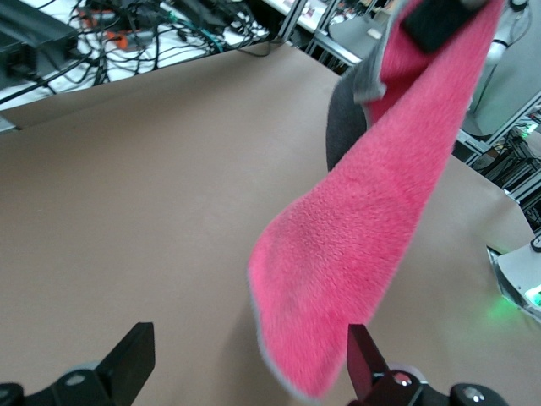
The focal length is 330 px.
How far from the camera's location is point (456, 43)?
7.94 inches

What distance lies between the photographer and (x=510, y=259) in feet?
2.56

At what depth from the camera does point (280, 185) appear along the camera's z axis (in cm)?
63.9

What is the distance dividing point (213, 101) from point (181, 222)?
1.273 feet

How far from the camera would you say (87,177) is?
440 millimetres

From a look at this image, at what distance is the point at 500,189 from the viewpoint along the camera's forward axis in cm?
135.8

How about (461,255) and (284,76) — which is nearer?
(461,255)

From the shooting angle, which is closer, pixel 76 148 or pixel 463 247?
pixel 76 148

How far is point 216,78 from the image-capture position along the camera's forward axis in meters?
0.85

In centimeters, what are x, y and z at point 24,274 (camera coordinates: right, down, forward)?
(-24.8, 6.7, 32.3)

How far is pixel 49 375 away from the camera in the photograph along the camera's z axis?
27.8cm

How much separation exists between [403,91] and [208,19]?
1.00 metres

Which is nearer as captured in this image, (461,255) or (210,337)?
(210,337)

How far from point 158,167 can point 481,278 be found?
2.429 ft

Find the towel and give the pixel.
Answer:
[363,228]

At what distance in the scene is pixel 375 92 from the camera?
230 mm

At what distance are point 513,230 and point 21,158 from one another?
1312mm

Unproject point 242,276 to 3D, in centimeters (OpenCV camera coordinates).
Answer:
(-4.2, 9.4, 44.5)
